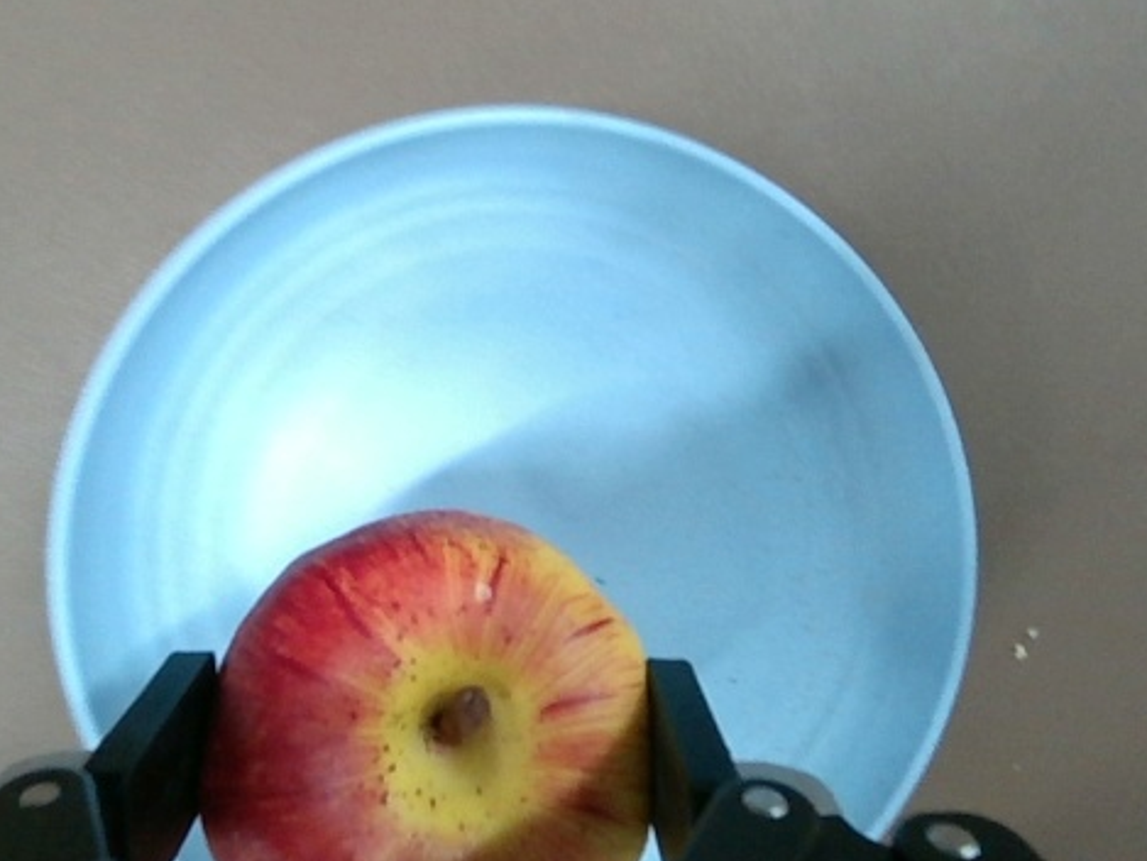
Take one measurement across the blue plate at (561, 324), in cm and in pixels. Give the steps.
Actual span ≈ 19.1 cm
Opposite edges: (81, 398), (971, 499)
Span in pixels = sqrt((971 - 81)^2 + (499 - 398)^2) = 896 px
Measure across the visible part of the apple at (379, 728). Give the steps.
Actual span ≈ 6.2 cm
Opposite edges: (211, 728), (644, 728)
Span in pixels = 644 - 211 = 433 px
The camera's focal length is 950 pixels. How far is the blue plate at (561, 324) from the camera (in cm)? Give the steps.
Distance = focal length * actual span / span in pixels = 950 * 19.1 / 896 = 20.3 cm
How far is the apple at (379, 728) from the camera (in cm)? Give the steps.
Distance = focal length * actual span / span in pixels = 950 * 6.2 / 433 = 13.6 cm
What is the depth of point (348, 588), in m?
0.134
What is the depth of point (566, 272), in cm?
21.9
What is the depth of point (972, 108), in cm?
22.6
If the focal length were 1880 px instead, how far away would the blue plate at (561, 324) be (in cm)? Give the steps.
Distance = focal length * actual span / span in pixels = 1880 * 19.1 / 896 = 40.1 cm
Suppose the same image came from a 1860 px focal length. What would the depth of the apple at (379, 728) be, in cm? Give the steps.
Distance = focal length * actual span / span in pixels = 1860 * 6.2 / 433 = 26.6 cm
